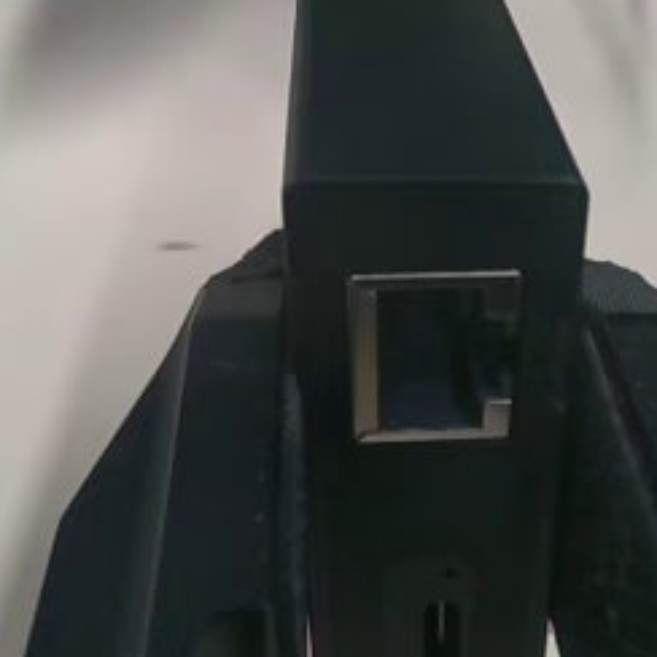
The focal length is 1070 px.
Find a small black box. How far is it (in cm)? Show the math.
Pixel: (434, 195)
Edge pixels: (292, 358), (566, 358)
Size in pixels = 566 − 292 = 274 px
Actual size ≈ 1.9 cm
Distance = focal length × actual size ÷ size in pixels = 1070 × 1.9 ÷ 274 = 7.4 cm
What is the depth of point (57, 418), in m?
0.169
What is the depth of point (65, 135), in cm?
21.1
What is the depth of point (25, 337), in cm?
17.8
